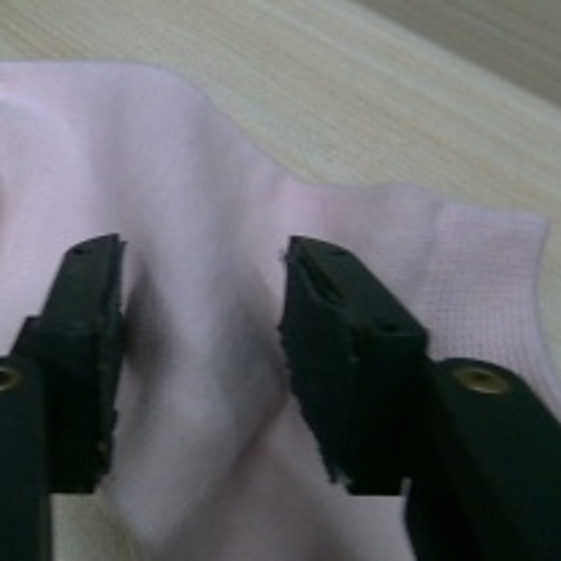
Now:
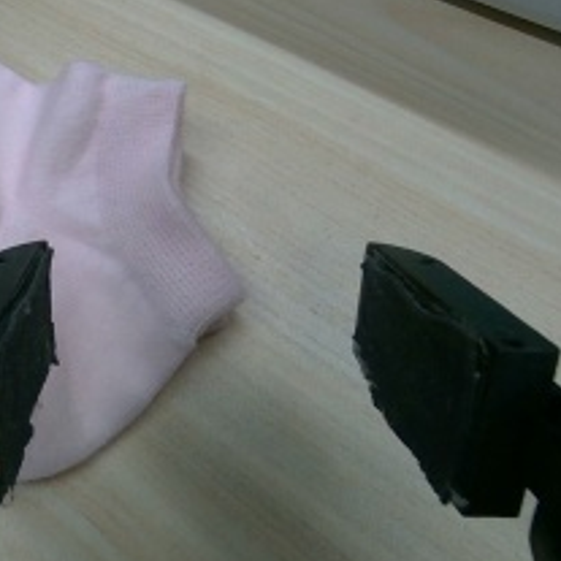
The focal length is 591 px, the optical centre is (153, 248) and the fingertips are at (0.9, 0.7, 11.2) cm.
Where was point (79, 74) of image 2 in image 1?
[407, 204]
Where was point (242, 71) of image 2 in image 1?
out of view
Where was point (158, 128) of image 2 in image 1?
[514, 286]
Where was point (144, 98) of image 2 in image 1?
[495, 242]
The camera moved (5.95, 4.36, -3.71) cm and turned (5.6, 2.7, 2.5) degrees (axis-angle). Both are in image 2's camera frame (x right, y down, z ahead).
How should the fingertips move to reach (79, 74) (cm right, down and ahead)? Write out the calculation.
In image 1: (407, 204)
Lens distortion: small
Corrected for the turn = (407, 204) rotated by (-5.6, -2.7, -2.5) degrees = (373, 252)
Shift in x = 373 - 79 = 294 px
Pixels from centre = 373 - 153 = 220 px
Depth = (focal length * move right - pixels from centre * move ahead) / shift = (591 * 5.95 - 220 * (-3.71)) / 294 = (3516.45 - (-816.2)) / 294 = 4332.65 / 294 = 14.7 cm
Right of the camera = (x - centre x) * depth / focal length = (79 - 153) * 14.7 / 591 = -1.8 cm
Down from the camera = (y - centre y) * depth / focal length = (74 - 248) * 14.7 / 591 = -4.3 cm
Offset = (right, down, depth) - fingertips = (-1.8, -4.3, 14.7) - (0.9, 0.7, 11.2) = (-2.7, -5.0, 3.5) cm
Between the fingers? no
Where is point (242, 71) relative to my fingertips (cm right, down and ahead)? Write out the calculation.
In image 1: out of view, so can't triangulate
Estimated depth ≈ 17.0 cm
Right of the camera = (x - centre x) * depth / focal length = (242 - 153) * 17.0 / 591 = 2.6 cm
Down from the camera = (y - centre y) * depth / focal length = (71 - 248) * 17.0 / 591 = -5.1 cm
Offset = (right, down, depth) - fingertips = (2.6, -5.1, 17.0) - (0.9, 0.7, 11.2) = (1.7, -5.8, 5.8) cm
Between the fingers? no
